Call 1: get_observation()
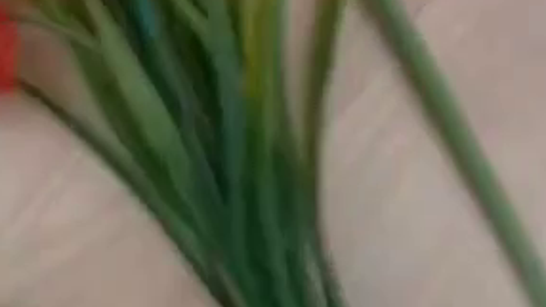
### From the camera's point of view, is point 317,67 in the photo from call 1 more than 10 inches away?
no

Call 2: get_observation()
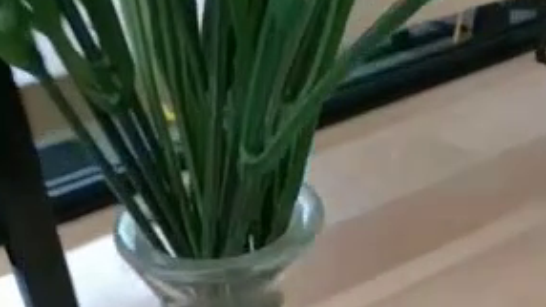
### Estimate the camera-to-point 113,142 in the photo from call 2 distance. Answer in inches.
3.6

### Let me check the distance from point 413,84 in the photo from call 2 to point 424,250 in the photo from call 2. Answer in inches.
8.3

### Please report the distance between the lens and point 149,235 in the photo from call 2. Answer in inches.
3.9

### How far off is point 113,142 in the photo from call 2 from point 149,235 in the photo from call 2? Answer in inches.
0.7

